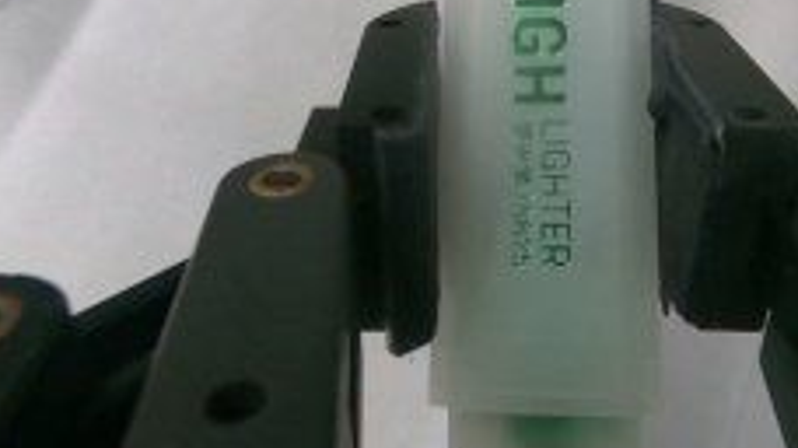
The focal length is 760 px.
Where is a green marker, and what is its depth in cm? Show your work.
Location: (547, 337)
Opposite edges: (446, 99), (645, 99)
Size in pixels = 645 − 446 = 199 px
Physical size ≈ 2.2 cm
Distance from the camera = focal length × physical size ÷ size in pixels = 760 × 2.2 ÷ 199 = 8.4 cm
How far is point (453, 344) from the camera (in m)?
0.081
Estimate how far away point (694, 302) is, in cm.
8.2
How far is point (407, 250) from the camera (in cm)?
7.9
